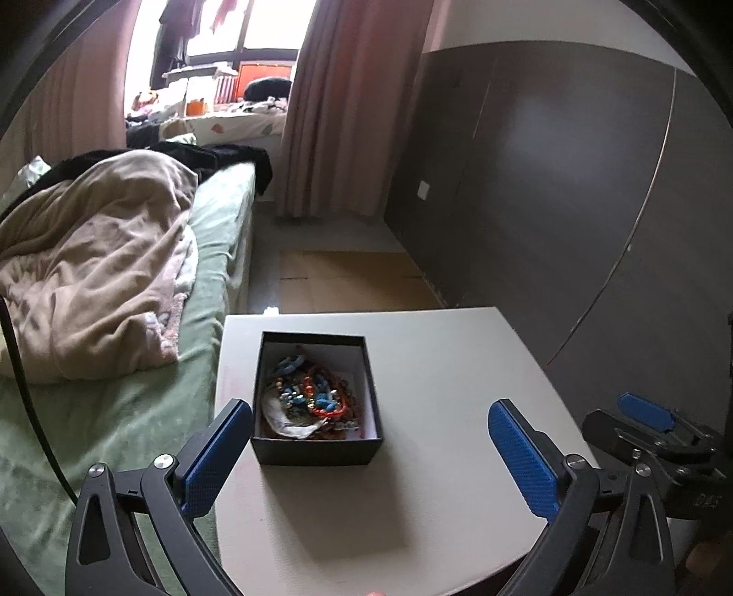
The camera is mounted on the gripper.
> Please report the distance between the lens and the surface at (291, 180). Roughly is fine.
1376 mm.
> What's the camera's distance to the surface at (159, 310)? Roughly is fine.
298 mm.
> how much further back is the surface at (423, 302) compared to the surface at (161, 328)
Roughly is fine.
916 mm.
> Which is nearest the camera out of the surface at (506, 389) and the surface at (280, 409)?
The surface at (280, 409).
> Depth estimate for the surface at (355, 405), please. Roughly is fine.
278 mm.
